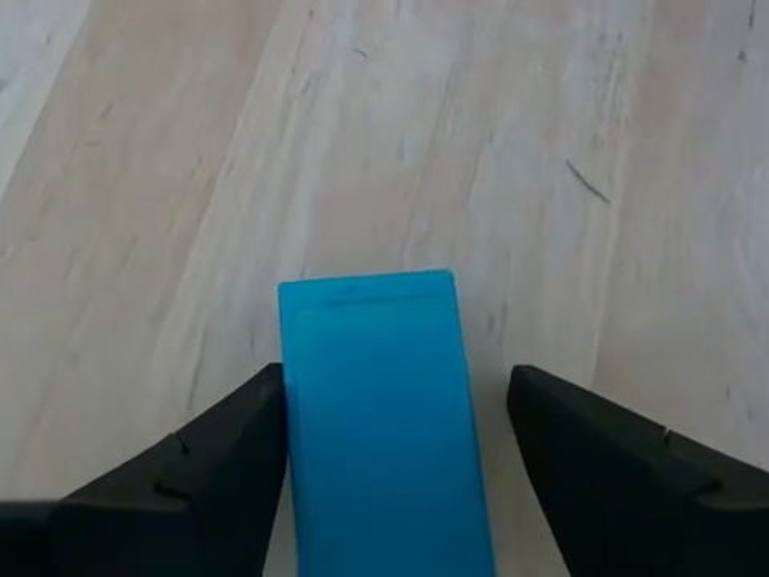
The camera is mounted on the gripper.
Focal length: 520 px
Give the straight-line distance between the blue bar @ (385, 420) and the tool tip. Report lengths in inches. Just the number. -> 0.9
